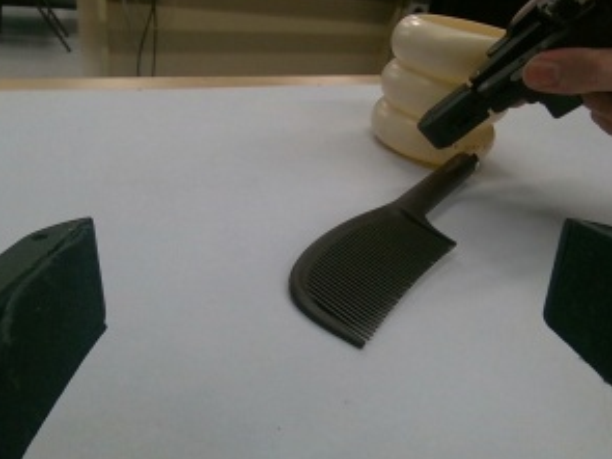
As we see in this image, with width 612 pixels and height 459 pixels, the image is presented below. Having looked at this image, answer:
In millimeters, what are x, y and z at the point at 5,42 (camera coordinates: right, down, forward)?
(-1939, -1205, 2751)

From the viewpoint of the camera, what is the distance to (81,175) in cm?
26.5

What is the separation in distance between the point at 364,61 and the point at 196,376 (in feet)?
6.367

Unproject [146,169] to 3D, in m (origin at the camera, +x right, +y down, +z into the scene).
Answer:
(-0.104, -0.039, 0.286)

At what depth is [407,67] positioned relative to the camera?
34.5 cm

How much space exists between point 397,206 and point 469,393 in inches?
4.86

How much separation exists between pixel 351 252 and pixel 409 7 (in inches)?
74.65

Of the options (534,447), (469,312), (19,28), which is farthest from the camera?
(19,28)

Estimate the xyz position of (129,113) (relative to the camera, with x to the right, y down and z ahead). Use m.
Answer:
(-0.145, -0.095, 0.359)

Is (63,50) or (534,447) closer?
(534,447)

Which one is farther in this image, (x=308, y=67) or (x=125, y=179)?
(x=308, y=67)

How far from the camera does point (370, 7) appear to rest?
5.867 feet

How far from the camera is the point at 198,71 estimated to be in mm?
1600

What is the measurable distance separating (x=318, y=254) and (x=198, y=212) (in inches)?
2.98

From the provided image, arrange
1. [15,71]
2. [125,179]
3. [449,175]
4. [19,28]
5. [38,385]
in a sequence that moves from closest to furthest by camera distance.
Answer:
[38,385]
[125,179]
[449,175]
[15,71]
[19,28]

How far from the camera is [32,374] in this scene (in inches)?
2.54

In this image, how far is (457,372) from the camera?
19.0cm

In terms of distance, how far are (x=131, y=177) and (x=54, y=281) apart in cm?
21.9

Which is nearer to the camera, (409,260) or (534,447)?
(534,447)

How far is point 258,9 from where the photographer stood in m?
1.581

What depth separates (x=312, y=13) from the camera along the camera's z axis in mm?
1689

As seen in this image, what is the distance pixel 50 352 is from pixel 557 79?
0.261m

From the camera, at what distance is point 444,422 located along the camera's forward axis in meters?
0.168
